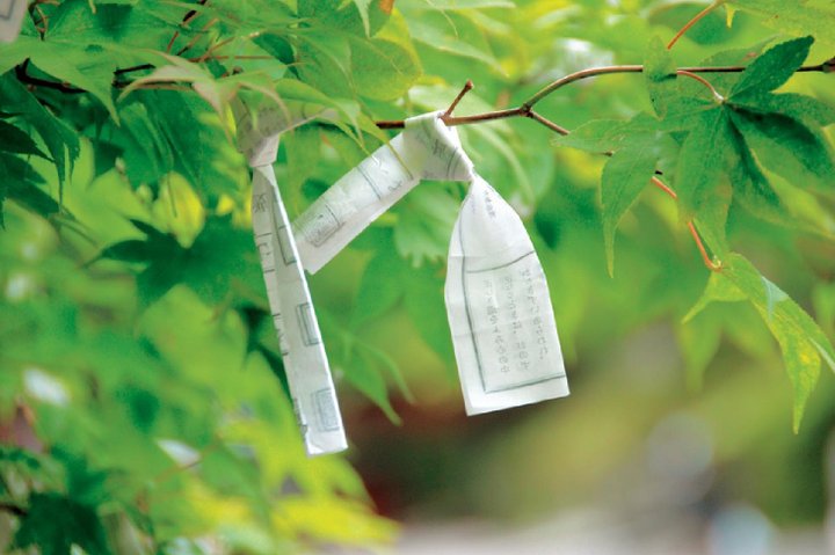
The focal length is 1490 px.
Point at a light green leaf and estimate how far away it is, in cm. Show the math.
Location: (623, 189)
Edge pixels: (609, 274), (637, 147)
Span in pixels = √((637 − 609)² + (274 − 147)²) = 130 px
Real span ≈ 4.0 cm
Distance from the camera = focal length × real span ÷ span in pixels = 1490 × 4.0 ÷ 130 = 45.8 cm
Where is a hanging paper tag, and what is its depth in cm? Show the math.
Location: (288, 285)
Edge pixels: (239, 101), (322, 452)
Span in pixels = √((322 − 239)² + (452 − 101)²) = 361 px
Real span ≈ 11.8 cm
Distance from the camera = focal length × real span ÷ span in pixels = 1490 × 11.8 ÷ 361 = 48.7 cm
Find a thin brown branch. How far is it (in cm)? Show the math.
Location: (586, 75)
Edge pixels: (377, 124), (833, 58)
Span in pixels = √((833 − 377)² + (124 − 58)²) = 461 px
Real span ≈ 14.8 cm
Distance from the camera = focal length × real span ÷ span in pixels = 1490 × 14.8 ÷ 461 = 47.8 cm
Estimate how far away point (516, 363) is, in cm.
48.7
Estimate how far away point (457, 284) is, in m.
0.491
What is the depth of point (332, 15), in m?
0.468
